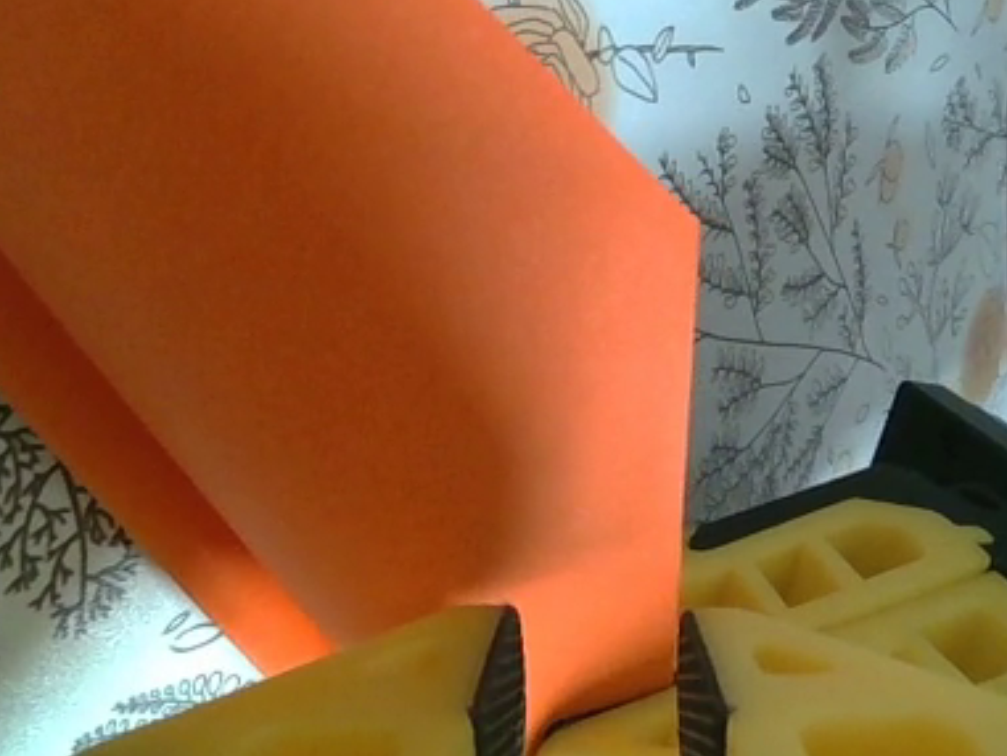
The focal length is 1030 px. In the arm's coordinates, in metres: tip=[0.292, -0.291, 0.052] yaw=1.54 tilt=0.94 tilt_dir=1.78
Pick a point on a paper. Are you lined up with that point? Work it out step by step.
Paper: pixel (260, 170)
Spot straight below the gripper: (508, 612)
Gap right in the picture ≈ -0.016 m
Gap up in the picture ≈ 0.046 m
Picture right, in the arm's axes = (cos(yaw), sin(yaw)) = (cos(1.54), sin(1.54)) = (0.031, 1.000)
Picture up, in the arm's axes = (-sin(yaw), cos(yaw)) = (-1.000, 0.031)
Move = gap right × picture right + gap up × picture up = -0.016 × (0.031, 1.000) + 0.046 × (-1.000, 0.031) = (-0.046, -0.015) m
Target = tip + move = (0.292, -0.291) + (-0.046, -0.015) = (0.246, -0.306) m
Distance to move = √((-0.046)² + (-0.015)²) = 0.048 m
Lined up (within 0.02 m)? 0.048 ≥ 0.02, so no
